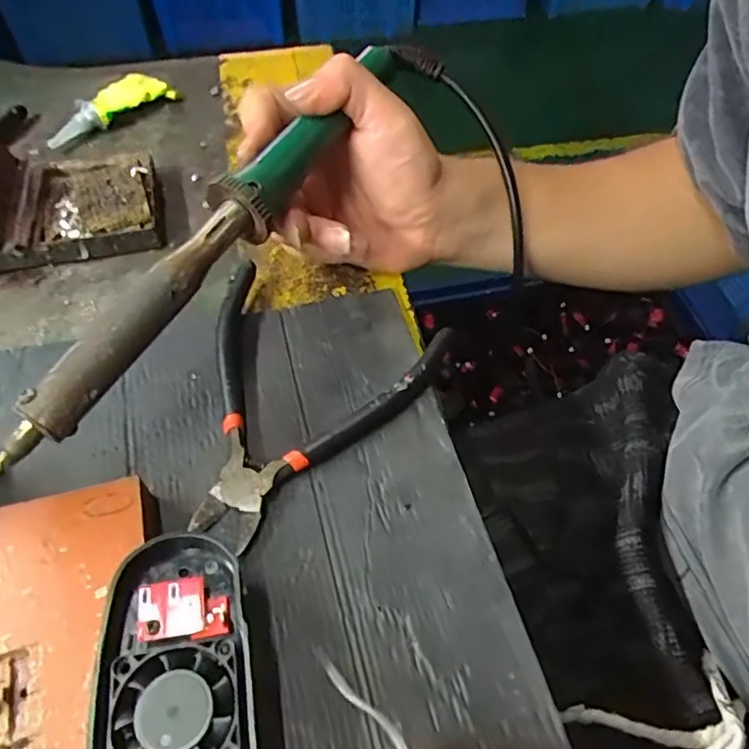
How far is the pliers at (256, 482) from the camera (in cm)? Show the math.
Opposite edges: (188, 530), (450, 331)
Actual size across the line of sight ≈ 15.6 cm
Size in the image = √((450 − 188)² + (530 − 331)²) = 329 px
Focal length ≈ 610 px
Distance from the camera = focal length × actual size ÷ size in the image = 610 × 15.6 ÷ 329 = 28.9 cm
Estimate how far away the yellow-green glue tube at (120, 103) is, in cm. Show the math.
Opposite edges: (47, 142), (176, 89)
Actual size across the line of sight ≈ 9.7 cm
Size in the image = √((176 − 47)² + (142 − 89)²) = 139 px
Distance from the camera = focal length × actual size ÷ size in the image = 610 × 9.7 ÷ 139 = 42.6 cm
